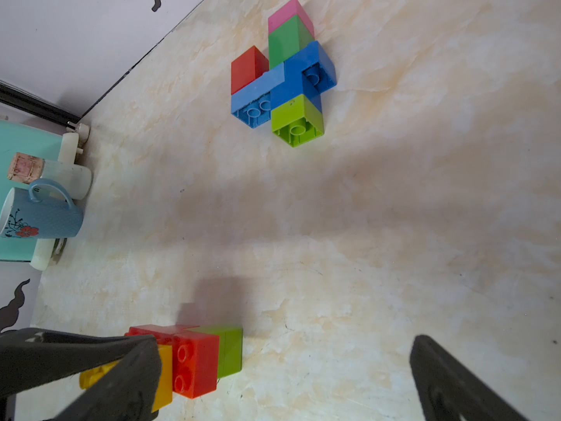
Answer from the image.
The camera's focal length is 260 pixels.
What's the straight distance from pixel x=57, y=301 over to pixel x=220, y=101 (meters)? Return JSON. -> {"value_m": 0.497}
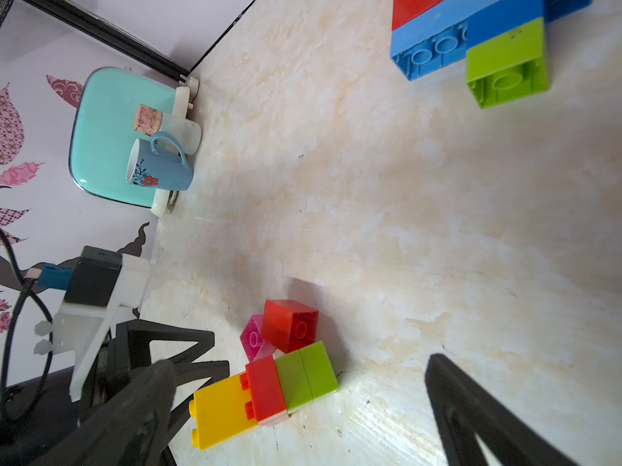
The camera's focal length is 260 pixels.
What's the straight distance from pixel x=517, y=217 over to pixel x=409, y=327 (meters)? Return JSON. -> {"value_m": 0.088}
